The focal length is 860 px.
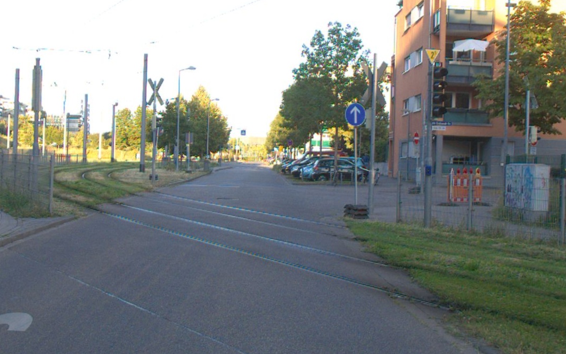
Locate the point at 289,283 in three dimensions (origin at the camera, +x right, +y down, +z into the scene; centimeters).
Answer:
(8, 123, 1049)

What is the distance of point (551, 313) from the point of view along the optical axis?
28.6 feet

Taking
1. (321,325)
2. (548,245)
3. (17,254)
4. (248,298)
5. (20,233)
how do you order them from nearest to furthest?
(321,325), (248,298), (17,254), (20,233), (548,245)

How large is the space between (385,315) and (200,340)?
2163mm

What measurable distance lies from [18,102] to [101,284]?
4866 centimetres

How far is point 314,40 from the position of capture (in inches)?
2004

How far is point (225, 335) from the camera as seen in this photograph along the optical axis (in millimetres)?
7357

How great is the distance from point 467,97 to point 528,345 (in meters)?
48.2

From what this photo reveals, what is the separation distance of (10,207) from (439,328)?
1438 cm

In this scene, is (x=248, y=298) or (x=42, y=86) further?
(x=42, y=86)

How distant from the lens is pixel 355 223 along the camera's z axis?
19547 millimetres

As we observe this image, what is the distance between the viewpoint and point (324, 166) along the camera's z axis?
53499 mm

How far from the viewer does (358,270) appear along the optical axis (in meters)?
11.9

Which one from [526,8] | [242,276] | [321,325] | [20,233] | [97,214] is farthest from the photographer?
[526,8]

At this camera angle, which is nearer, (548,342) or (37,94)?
(548,342)

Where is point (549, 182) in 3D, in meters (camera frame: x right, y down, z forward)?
(6.52, 0.11, 21.91)

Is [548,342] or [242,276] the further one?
[242,276]

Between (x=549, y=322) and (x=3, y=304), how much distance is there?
530cm

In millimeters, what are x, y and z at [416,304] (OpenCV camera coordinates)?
(1413, 1291, 9399)

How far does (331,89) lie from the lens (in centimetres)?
5174

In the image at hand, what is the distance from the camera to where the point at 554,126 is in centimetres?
5063

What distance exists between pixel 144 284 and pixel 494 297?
3938 mm

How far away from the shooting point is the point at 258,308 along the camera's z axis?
8.76 meters
